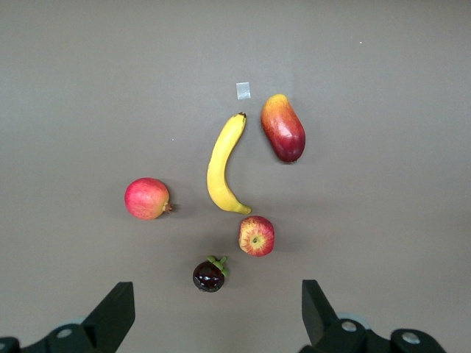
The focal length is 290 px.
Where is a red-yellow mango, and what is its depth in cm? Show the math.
Pixel: (284, 127)
Opposite edges: (267, 100), (298, 158)
Size in pixels = sqrt((298 - 267)^2 + (158 - 100)^2) = 66 px
Physical size ≈ 11.6 cm
Distance = focal length * physical size / size in pixels = 290 * 11.6 / 66 = 51.0 cm
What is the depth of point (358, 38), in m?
0.512
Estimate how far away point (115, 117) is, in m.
0.546
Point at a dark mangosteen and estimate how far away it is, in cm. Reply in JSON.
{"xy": [210, 275], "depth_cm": 53.3}
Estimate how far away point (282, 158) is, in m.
0.510
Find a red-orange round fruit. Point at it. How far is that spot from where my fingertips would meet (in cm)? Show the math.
Where the fingertips would meet: pixel (219, 287), depth ≈ 16.4 cm
Red-orange round fruit: pixel (146, 198), depth ≈ 49.4 cm
Forward = object depth - fingertip depth = 49.4 - 16.4 = 33.0 cm
Right of the fingertips ≈ -14.8 cm
Down from the fingertips ≈ -2.9 cm
Distance = sqrt(forward^2 + right^2 + down^2) = sqrt(33.0^2 + (-14.8)^2 + (-2.9)^2) = 36.3 cm
